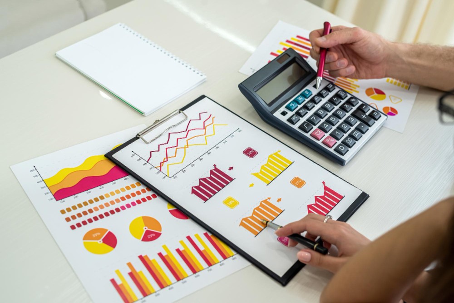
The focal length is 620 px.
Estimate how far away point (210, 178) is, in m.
0.75
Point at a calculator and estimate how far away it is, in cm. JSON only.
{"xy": [310, 108], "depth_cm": 82.2}
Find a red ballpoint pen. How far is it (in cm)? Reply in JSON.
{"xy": [322, 56], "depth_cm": 87.4}
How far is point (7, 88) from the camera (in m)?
0.86
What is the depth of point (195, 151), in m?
0.78
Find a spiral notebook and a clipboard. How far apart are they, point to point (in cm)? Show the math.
Spiral notebook: pixel (131, 68), depth ≈ 89.3 cm
Clipboard: pixel (203, 222), depth ≈ 70.8 cm
Offset across the image ≈ 23.0 cm
Depth offset = 89.3 − 70.8 = 18.5 cm
Total distance = √(offset across the image² + depth offset²) = √(23.0² + 18.5²) = 29.5 cm
